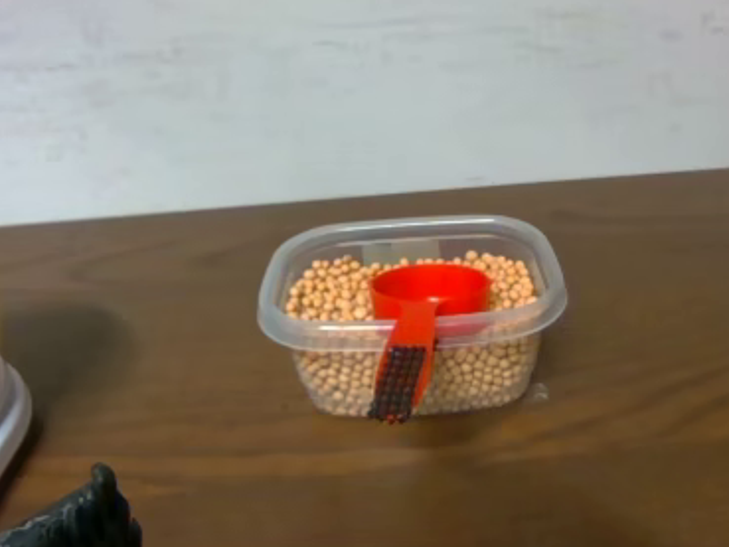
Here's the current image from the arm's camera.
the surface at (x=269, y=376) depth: 15.6 inches
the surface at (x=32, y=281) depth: 21.2 inches
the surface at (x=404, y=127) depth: 23.0 inches
